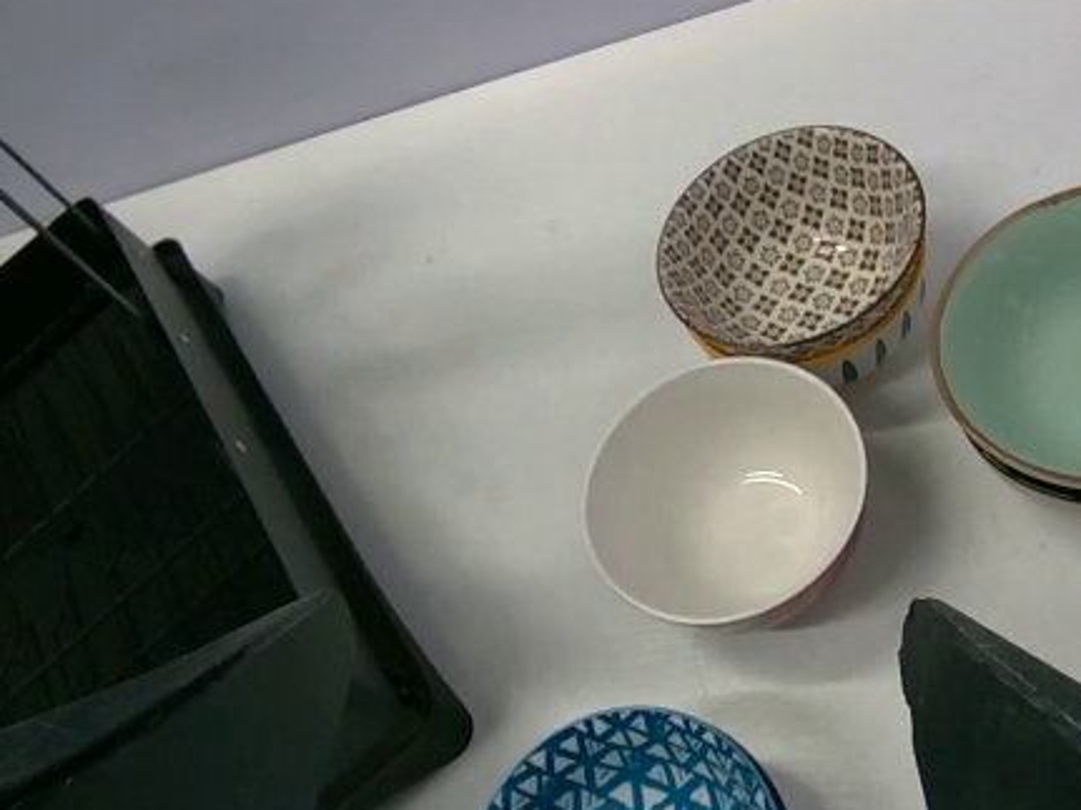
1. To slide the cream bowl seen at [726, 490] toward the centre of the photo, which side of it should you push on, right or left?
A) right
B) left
A)
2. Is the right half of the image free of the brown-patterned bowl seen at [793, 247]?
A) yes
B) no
B)
